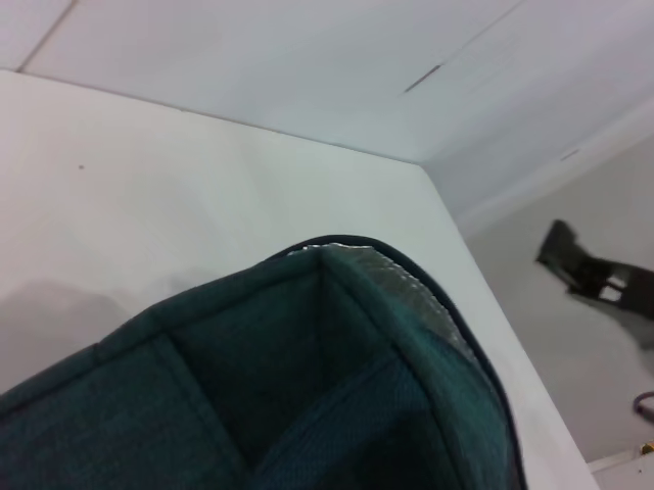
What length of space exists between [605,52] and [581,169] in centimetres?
61.2

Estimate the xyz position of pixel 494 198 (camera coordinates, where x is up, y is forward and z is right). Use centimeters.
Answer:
(10.0, 126.1, 35.0)

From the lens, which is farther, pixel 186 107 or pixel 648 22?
pixel 648 22

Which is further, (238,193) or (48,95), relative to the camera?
(238,193)

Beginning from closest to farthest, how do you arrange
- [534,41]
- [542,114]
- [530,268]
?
[534,41]
[542,114]
[530,268]

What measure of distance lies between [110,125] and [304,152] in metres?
0.248

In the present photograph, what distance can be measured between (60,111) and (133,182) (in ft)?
0.202

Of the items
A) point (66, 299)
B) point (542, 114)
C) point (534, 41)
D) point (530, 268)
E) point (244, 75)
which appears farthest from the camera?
point (530, 268)

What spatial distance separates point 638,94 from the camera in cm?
99.2

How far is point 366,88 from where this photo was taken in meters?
0.604

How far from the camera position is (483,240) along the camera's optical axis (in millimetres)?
1500

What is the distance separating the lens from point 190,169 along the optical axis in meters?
0.477

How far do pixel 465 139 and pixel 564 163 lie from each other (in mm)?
451

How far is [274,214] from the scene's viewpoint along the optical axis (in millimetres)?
538

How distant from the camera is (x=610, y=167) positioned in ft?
4.472

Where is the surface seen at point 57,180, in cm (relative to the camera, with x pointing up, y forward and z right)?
(4.0, 37.0, -15.5)

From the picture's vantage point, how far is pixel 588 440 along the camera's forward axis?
140.2 centimetres

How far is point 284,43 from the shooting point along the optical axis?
47.7 cm

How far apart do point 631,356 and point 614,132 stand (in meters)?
0.502

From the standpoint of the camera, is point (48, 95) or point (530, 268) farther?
point (530, 268)

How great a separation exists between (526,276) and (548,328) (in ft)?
0.416

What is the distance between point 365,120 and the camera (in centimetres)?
67.5

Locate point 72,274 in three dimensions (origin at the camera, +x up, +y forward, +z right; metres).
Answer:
(-0.014, 0.344, -0.136)
